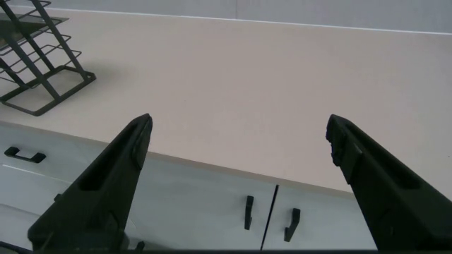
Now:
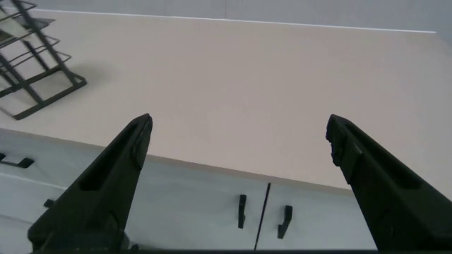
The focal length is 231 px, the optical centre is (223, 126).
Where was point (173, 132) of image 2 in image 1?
[181, 130]
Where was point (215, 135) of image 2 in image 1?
[223, 134]
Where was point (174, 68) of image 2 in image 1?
[184, 67]
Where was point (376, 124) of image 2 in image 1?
[390, 127]
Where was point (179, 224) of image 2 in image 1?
[185, 223]
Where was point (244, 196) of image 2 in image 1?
[251, 197]
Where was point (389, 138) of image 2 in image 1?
[403, 142]
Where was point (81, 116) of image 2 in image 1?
[91, 112]
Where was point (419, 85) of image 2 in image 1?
[437, 87]
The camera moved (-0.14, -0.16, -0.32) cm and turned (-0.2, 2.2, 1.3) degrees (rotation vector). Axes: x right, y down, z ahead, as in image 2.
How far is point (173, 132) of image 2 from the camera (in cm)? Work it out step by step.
Same point in image 1: (181, 130)
Lens distortion: small
With the camera's turn undone = (181, 130) rotated by (0.2, -2.2, -1.3) degrees = (172, 130)
Parallax in y = 130 − 132 = -2 px, too small to triangulate
Estimated depth ≈ 36.3 cm
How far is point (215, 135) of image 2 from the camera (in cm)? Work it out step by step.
Same point in image 1: (223, 134)
Lens distortion: small
With the camera's turn undone = (223, 134) rotated by (0.2, -2.2, -1.3) degrees = (214, 133)
Parallax in y = 133 − 135 = -2 px, too small to triangulate
Estimated depth ≈ 35.7 cm
